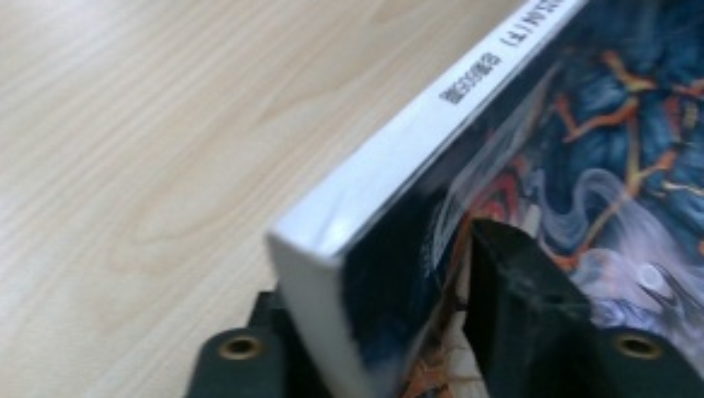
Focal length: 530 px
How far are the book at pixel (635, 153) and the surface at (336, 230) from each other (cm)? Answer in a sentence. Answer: The Euclidean distance from the book at pixel (635, 153) to the surface at (336, 230) measures 15.5 cm.
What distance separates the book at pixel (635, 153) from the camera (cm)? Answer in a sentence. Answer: The camera's distance to the book at pixel (635, 153) comes out to 18.1 cm.
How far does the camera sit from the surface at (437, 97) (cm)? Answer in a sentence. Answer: The surface at (437, 97) lies at roughly 8.1 cm from the camera.
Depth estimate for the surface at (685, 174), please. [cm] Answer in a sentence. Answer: Relative to the camera, the surface at (685, 174) sits at a depth of 17.7 cm.
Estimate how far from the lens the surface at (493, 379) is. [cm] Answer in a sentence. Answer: From where the picture was taken, the surface at (493, 379) is about 8.7 cm away.
